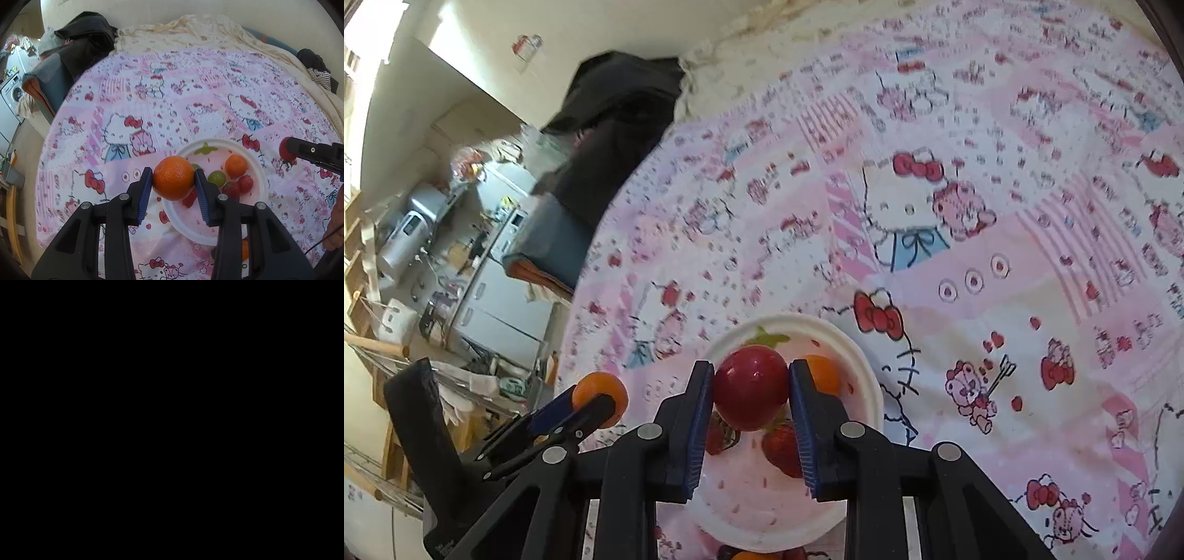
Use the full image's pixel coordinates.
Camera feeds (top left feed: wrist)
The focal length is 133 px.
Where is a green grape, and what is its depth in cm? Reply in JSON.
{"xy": [216, 177], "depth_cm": 20.8}
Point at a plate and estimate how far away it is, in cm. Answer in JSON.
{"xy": [261, 172], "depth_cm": 21.1}
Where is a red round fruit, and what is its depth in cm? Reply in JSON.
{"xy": [246, 183], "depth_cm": 20.0}
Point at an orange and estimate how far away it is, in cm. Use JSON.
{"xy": [173, 177], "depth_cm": 10.3}
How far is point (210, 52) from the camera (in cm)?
61.3
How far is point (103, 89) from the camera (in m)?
0.332
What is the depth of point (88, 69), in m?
0.340
